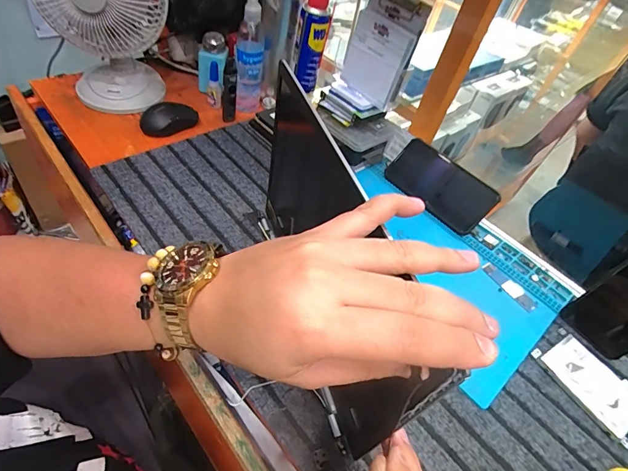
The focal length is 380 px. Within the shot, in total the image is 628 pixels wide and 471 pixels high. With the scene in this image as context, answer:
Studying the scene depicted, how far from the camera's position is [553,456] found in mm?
399

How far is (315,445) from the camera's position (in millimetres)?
357

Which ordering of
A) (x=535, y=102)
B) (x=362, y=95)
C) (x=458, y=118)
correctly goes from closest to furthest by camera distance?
(x=362, y=95) → (x=458, y=118) → (x=535, y=102)

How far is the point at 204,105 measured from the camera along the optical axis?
27.98 inches

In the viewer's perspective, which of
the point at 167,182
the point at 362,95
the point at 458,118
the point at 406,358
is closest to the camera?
the point at 406,358

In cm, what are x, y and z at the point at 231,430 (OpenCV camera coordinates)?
(-7.9, 18.6, 35.4)

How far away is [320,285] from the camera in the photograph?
181mm

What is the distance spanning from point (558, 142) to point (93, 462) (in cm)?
197.3

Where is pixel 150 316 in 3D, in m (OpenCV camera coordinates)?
(-0.105, 0.052, 0.233)

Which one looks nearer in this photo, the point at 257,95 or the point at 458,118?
the point at 257,95

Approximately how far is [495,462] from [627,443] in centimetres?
15.3

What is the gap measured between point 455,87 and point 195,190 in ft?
1.380

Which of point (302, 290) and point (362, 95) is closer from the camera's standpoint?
point (302, 290)

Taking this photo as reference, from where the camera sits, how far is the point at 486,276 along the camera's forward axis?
0.537 m

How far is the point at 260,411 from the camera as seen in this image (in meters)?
0.369

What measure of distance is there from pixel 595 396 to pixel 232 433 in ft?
1.315

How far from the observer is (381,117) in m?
0.637

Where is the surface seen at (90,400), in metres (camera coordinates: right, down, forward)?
(-0.308, 0.227, 0.495)

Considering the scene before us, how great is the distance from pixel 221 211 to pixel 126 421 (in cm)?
32.0

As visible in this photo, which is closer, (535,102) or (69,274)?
(69,274)

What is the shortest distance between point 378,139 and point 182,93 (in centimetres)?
40.2

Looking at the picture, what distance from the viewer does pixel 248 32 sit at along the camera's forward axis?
0.631m

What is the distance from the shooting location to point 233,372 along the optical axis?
15.28 inches
